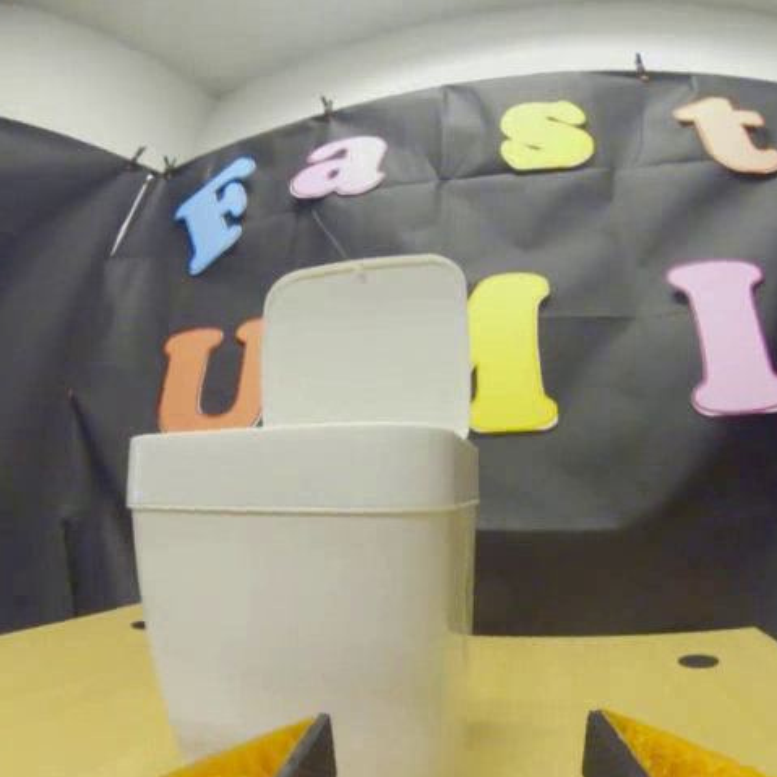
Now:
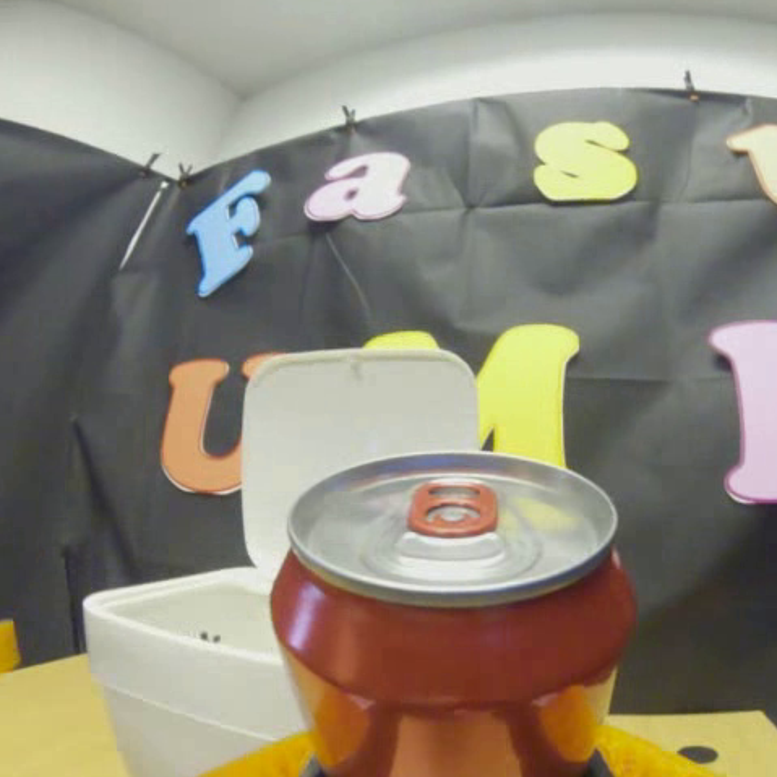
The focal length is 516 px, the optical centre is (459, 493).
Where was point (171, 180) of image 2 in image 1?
[156, 173]
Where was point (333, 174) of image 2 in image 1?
[315, 157]
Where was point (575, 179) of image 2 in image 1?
[537, 150]
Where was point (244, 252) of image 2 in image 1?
[232, 231]
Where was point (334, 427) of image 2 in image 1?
[345, 325]
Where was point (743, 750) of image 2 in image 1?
[744, 659]
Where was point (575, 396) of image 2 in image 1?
[548, 332]
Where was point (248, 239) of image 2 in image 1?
[237, 219]
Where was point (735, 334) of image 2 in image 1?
[689, 272]
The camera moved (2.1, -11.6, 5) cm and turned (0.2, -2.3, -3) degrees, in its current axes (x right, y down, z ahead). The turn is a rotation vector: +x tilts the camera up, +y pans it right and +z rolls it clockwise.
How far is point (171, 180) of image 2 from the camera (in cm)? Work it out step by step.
In image 1: (156, 173)
Lens distortion: too large to triangulate
Depth by eye: about 104.2 cm
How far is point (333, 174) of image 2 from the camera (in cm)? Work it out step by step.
In image 1: (315, 157)
Lens distortion: too large to triangulate
Depth by eye: about 91.9 cm
